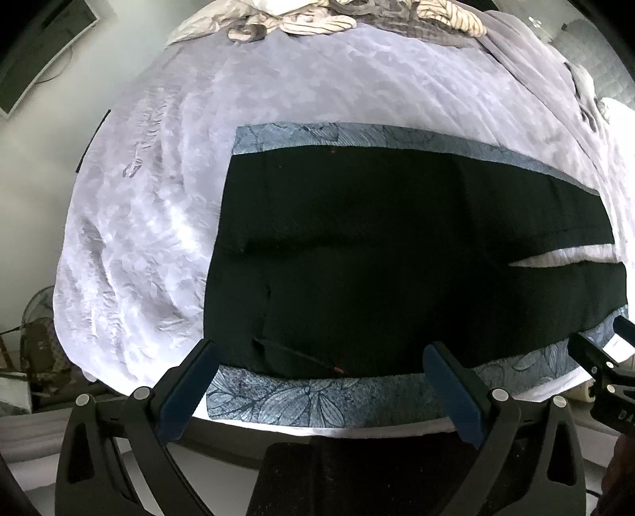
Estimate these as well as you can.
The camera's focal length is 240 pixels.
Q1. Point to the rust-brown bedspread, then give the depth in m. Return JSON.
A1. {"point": null, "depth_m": null}

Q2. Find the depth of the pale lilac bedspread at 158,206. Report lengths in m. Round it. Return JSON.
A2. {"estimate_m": 0.32}

